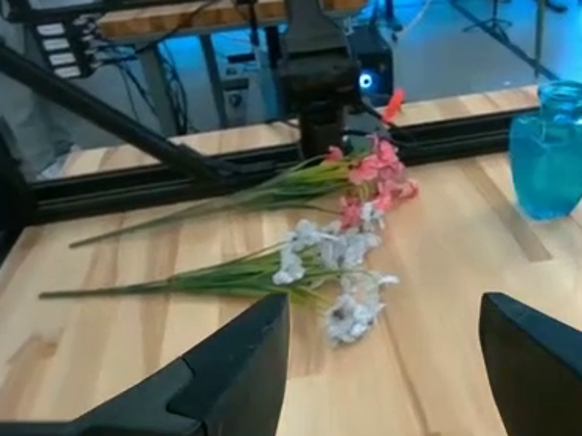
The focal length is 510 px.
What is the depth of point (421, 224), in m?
0.52
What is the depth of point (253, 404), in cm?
7.5
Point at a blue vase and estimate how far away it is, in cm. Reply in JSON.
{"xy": [557, 141], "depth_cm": 45.5}
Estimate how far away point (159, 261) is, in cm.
50.5
